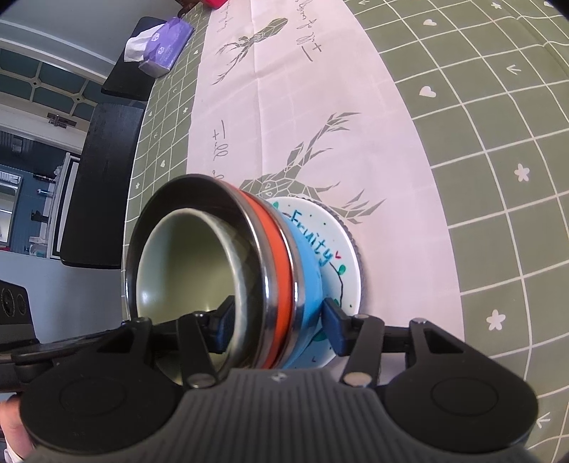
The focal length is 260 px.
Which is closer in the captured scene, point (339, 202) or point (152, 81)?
point (339, 202)

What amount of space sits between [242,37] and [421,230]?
42.8 centimetres

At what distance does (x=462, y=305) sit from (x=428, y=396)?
0.437 feet

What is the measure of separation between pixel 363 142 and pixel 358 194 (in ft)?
0.156

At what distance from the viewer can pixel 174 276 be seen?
15.7 centimetres

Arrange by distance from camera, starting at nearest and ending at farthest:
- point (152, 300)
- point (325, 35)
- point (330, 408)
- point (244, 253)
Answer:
point (330, 408), point (244, 253), point (152, 300), point (325, 35)

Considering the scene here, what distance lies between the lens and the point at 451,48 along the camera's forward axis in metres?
0.163

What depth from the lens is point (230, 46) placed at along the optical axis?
0.376 meters

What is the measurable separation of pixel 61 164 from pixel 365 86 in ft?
7.301

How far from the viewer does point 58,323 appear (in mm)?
1150

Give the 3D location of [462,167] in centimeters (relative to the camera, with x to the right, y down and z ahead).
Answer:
(13.4, -5.3, 15.8)

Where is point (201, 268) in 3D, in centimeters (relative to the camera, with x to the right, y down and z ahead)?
(-4.8, 1.7, 15.8)

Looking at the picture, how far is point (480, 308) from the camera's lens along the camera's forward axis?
13.7 centimetres

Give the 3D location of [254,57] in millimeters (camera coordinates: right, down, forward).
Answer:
(-38, -269, 325)

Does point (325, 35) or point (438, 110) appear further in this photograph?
point (325, 35)

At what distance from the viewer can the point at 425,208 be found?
173mm

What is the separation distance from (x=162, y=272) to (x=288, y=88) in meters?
0.243

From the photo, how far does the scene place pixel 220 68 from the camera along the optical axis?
37.7 centimetres

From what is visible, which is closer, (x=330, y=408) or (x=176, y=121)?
(x=330, y=408)

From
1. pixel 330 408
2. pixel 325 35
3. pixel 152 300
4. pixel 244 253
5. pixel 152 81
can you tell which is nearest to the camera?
pixel 330 408

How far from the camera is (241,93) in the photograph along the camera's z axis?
322 mm

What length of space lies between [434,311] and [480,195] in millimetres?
89

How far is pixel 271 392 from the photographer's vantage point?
52mm
